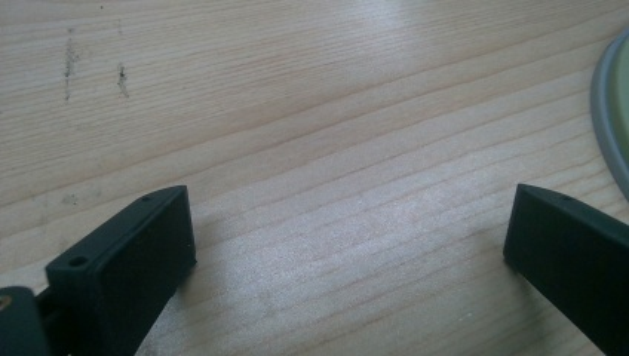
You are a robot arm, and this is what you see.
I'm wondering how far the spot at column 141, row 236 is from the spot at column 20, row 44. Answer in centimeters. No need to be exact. About 14 cm.
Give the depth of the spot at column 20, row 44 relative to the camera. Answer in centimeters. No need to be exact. 14 cm or so.
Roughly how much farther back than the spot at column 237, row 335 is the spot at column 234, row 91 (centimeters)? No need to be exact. 4 cm.
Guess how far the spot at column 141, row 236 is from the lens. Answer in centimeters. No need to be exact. Depth: 7 cm.
